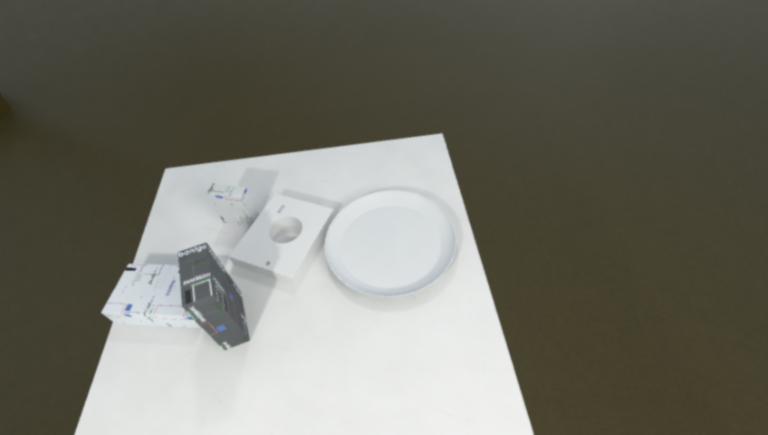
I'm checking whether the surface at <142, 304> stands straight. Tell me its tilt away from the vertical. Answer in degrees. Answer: 90°
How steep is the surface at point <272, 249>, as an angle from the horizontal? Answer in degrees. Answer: 0°
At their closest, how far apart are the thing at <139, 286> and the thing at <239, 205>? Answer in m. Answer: 0.098 meters
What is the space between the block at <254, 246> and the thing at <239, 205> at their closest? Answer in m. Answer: 0.010 meters
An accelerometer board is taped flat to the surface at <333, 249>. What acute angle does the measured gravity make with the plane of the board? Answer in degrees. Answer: 61°
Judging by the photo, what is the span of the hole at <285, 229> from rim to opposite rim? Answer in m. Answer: 0.051 meters
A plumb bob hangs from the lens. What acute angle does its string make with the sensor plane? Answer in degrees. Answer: 50°
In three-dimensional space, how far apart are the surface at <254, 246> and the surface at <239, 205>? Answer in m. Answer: 0.067 meters
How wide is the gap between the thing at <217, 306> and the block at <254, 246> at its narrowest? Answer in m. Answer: 0.035 meters
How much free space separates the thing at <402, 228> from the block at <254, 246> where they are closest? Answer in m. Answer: 0.006 meters
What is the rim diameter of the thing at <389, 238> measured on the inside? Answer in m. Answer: 0.189 meters
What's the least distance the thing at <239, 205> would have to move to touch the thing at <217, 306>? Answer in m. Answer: 0.117 meters
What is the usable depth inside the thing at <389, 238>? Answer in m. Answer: 0.014 meters
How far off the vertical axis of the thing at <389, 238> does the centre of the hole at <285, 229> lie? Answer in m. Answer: 0.158 meters
